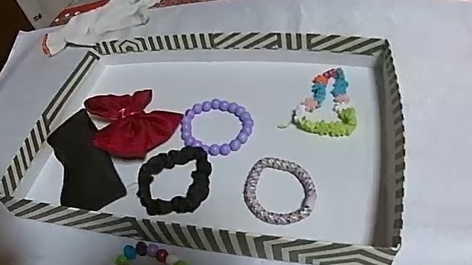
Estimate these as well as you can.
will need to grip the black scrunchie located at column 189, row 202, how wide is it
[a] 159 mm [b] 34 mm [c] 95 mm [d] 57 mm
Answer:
[d]
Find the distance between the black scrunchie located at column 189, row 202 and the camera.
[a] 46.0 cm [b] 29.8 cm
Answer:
[b]
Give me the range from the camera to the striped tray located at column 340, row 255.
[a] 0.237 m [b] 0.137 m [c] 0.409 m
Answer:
[a]
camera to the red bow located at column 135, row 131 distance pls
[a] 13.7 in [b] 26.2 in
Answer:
[a]
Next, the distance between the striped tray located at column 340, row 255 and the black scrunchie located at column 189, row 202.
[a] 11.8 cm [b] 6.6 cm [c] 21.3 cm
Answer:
[a]
